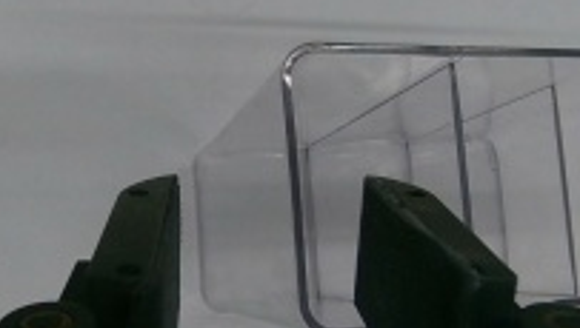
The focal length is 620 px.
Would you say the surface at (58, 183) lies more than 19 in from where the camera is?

no

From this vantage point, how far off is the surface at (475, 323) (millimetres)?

80 mm, roughly.

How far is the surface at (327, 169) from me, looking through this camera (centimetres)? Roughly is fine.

Somewhere near 25 cm.

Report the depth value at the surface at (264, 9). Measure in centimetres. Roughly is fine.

Somewhere near 25 cm.

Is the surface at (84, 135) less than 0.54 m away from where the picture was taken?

yes

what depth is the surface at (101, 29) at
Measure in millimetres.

I'd estimate 227 mm.

